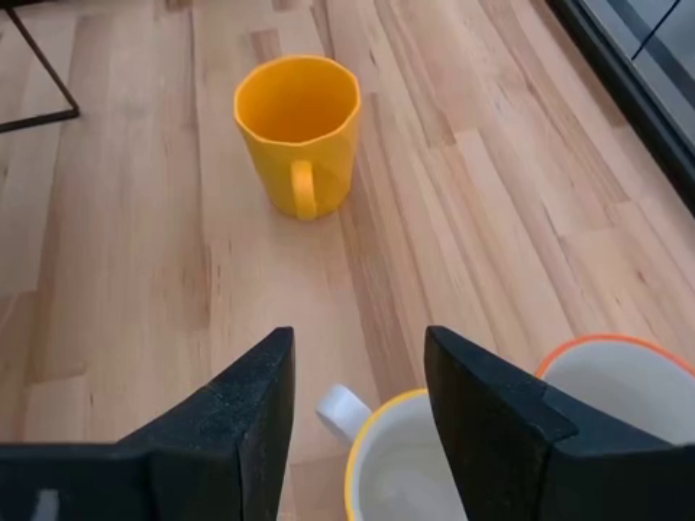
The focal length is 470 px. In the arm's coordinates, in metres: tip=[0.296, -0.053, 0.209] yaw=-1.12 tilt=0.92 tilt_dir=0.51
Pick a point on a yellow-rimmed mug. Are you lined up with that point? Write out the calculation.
Yellow-rimmed mug: at (404, 471)
Where the gripper would land if lowered vertically: (363, 443)
Gap right in the image ≈ 0.026 m
Gap up in the image ≈ 0.004 m
Image right, in the arm's axes = (cos(yaw), sin(yaw)) = (cos(-1.12), sin(-1.12)) = (0.436, -0.900)
Image up, in the arm's axes = (-sin(yaw), cos(yaw)) = (0.900, 0.436)
Move = gap right × image right + gap up × image up = 0.026 × (0.436, -0.900) + 0.004 × (0.900, 0.436) = (0.015, -0.022) m
Target = tip + move = (0.296, -0.053) + (0.015, -0.022) = (0.311, -0.075) m
Length of the move = √(0.015² + (-0.022)²) = 0.027 m
Lined up (within 0.02 m)? 0.027 ≥ 0.02, so no
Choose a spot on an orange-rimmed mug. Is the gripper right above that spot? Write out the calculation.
Orange-rimmed mug: at (636, 398)
Where the gripper would land if lowered vertically: (363, 443)
Gap right in the image ≈ 0.138 m
Gap up in the image ≈ 0.025 m
Image right, in the arm's axes = (cos(yaw), sin(yaw)) = (cos(-1.12), sin(-1.12)) = (0.436, -0.900)
Image up, in the arm's axes = (-sin(yaw), cos(yaw)) = (0.900, 0.436)
Move = gap right × image right + gap up × image up = 0.138 × (0.436, -0.900) + 0.025 × (0.900, 0.436) = (0.083, -0.113) m
Target = tip + move = (0.296, -0.053) + (0.083, -0.113) = (0.379, -0.166) m
Length of the move = √(0.083² + (-0.113)²) = 0.140 m
Lined up (within 0.02 m)? 0.140 ≥ 0.02, so no
